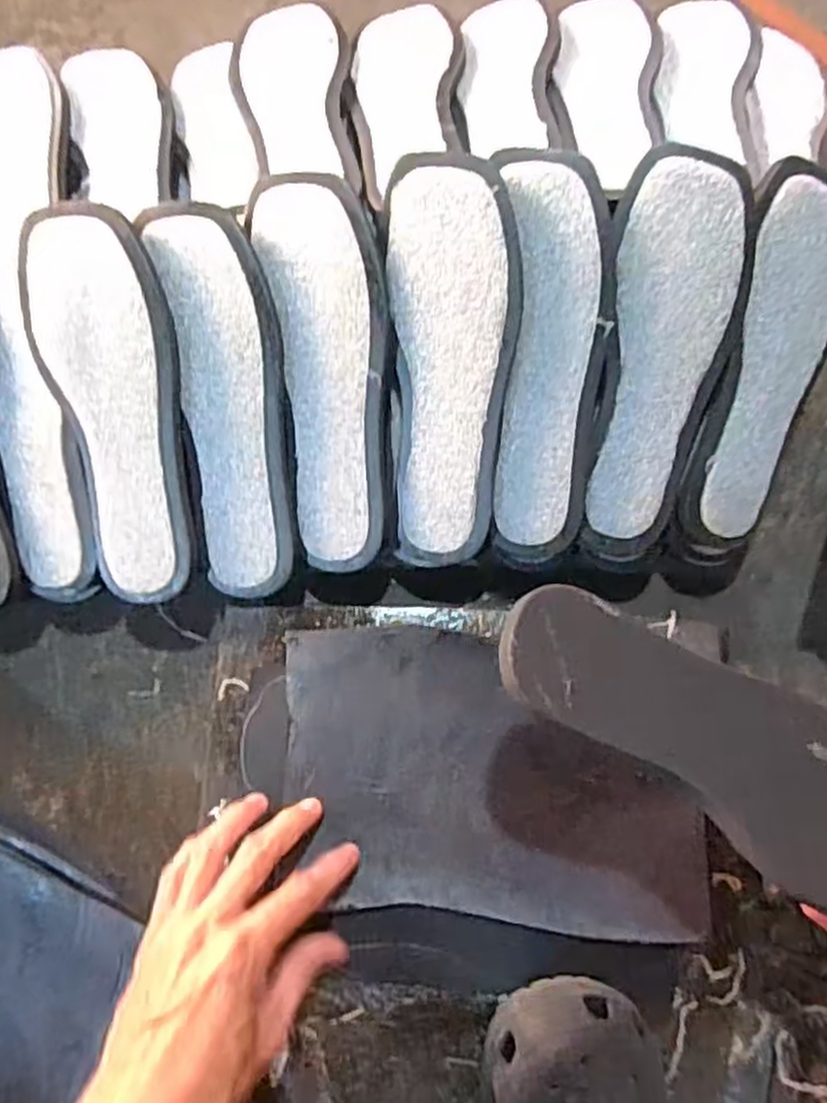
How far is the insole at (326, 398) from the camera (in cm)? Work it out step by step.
Opposite edges: (299, 174), (366, 566)
Physical size: about 25.4 cm
Size in the image = sqrt((366 - 299)^2 + (566 - 174)^2) = 398 px
Focal length: about 740 px
Distance from the camera = focal length * physical size / size in the image = 740 * 25.4 / 398 = 47.2 cm
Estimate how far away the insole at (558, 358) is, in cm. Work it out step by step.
Opposite edges: (545, 151), (545, 566)
Physical size: about 26.3 cm
Size in the image = 566 - 151 = 415 px
Distance from the camera = focal length * physical size / size in the image = 740 * 26.3 / 415 = 46.9 cm
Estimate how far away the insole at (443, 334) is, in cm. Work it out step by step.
Opposite edges: (451, 152), (451, 565)
Physical size: about 26.1 cm
Size in the image = 565 - 152 = 413 px
Distance from the camera = focal length * physical size / size in the image = 740 * 26.1 / 413 = 46.8 cm
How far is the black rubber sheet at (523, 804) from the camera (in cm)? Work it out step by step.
Opposite edges: (284, 774), (705, 823)
Physical size: about 26.4 cm
Size in the image = sqrt((705 - 284)^2 + (823 - 774)^2) = 424 px
Distance from the camera = focal length * physical size / size in the image = 740 * 26.4 / 424 = 46.1 cm
